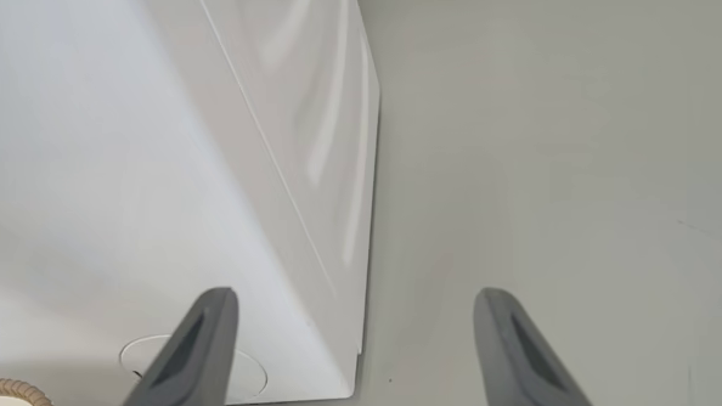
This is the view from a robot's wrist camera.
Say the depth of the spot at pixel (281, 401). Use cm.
47.0 centimeters

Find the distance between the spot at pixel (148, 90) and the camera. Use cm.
24.9 centimeters

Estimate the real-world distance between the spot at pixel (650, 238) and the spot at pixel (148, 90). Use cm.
42.9 centimeters

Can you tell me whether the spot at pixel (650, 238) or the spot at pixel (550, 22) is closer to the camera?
The spot at pixel (650, 238)

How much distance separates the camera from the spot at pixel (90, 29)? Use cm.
22.9 centimeters

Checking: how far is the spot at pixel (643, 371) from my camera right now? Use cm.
43.7 centimeters

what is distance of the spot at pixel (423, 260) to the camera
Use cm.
55.7 centimeters

